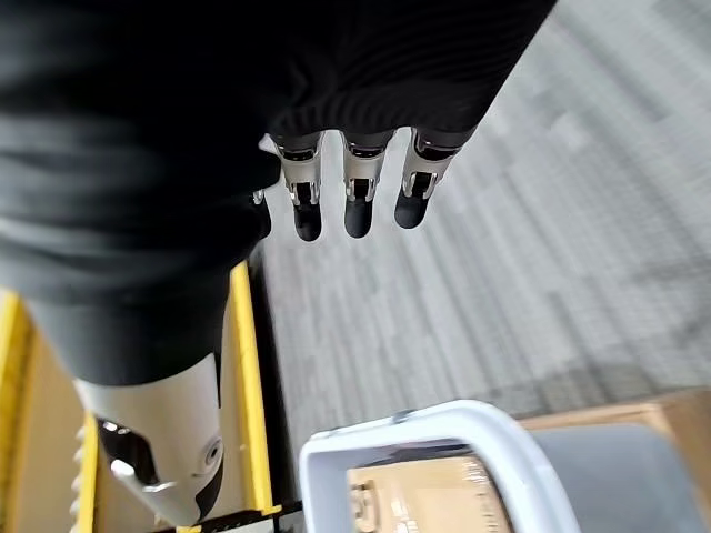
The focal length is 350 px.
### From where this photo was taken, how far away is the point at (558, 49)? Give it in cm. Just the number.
59.6

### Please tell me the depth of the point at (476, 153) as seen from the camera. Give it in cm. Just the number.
73.1

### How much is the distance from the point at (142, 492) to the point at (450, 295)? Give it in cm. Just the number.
74.9

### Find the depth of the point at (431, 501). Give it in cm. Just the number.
30.0

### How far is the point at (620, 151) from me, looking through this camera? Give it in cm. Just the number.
51.8

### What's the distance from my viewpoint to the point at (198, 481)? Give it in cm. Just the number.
9.0

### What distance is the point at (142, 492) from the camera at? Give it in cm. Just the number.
8.4

